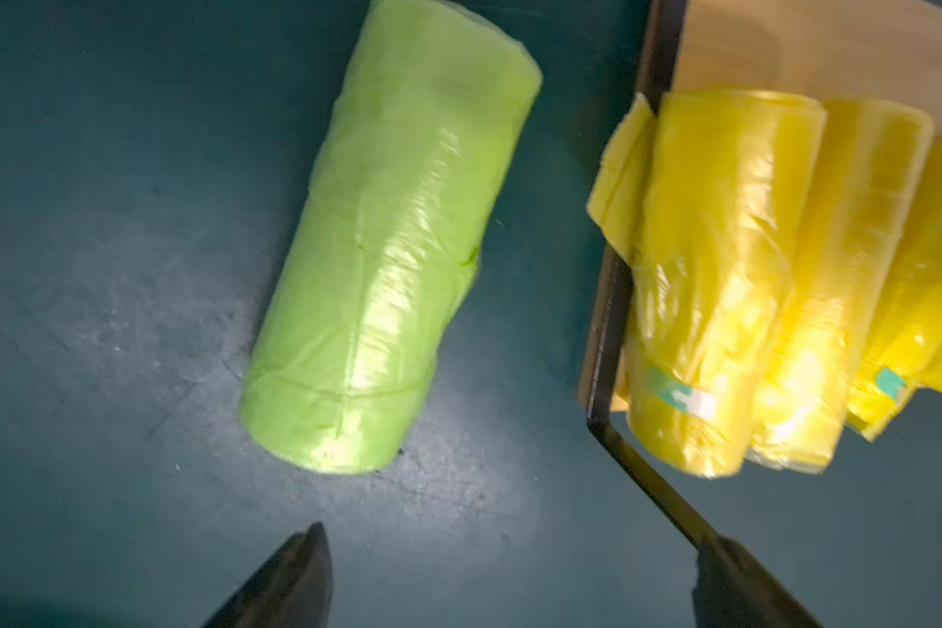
which way does the green roll at <439, 92> need to move to get to the yellow roll at <734, 152>? left or right?
right

Is the green roll at <439, 92> more than 100 mm wide? Answer yes or no.
no

In the robot's view, is the yellow roll at <734, 152> wider than 30 mm? Answer yes or no.
yes

